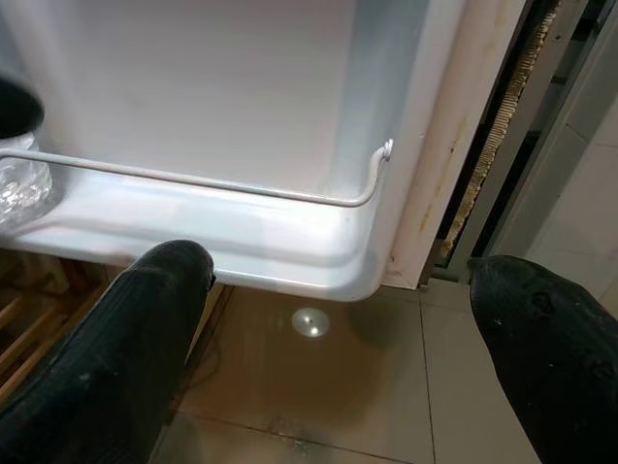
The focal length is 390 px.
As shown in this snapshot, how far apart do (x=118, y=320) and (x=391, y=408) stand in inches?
35.50

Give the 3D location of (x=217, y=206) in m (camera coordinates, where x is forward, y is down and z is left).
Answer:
(0.256, -0.017, 0.060)

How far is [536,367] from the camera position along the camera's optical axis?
0.073 metres

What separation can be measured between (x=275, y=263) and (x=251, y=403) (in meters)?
0.713

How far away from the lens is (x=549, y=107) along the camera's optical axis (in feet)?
2.988

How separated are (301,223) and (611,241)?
959 mm

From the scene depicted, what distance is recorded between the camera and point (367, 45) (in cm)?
20.0

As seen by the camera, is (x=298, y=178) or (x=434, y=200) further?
(x=298, y=178)

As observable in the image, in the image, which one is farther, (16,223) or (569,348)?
(16,223)

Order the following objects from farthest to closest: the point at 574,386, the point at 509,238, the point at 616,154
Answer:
the point at 509,238 → the point at 616,154 → the point at 574,386

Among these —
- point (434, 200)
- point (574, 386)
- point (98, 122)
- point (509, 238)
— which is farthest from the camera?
point (509, 238)

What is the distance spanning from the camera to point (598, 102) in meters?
0.788

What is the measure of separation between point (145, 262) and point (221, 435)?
0.843 metres

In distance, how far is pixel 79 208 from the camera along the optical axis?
0.248m

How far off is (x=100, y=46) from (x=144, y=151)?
0.211 ft

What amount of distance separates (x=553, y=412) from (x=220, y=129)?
21.7cm

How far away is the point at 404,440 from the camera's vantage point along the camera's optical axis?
818 mm

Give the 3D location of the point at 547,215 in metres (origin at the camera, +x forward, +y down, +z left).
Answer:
(0.900, -0.037, -0.549)

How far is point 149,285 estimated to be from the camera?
7.1 centimetres

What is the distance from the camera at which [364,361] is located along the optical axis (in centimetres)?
93.0

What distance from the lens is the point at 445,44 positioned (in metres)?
0.145

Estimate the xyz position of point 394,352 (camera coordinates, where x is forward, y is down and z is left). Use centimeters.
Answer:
(95.7, 29.4, -20.7)

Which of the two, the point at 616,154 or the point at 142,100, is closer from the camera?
the point at 142,100
